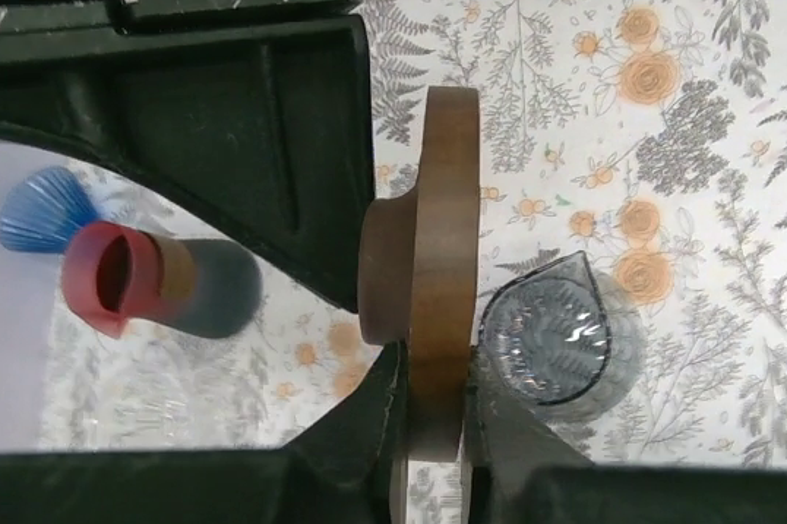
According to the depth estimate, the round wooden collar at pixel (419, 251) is one hundred eleven millimetres from the camera.
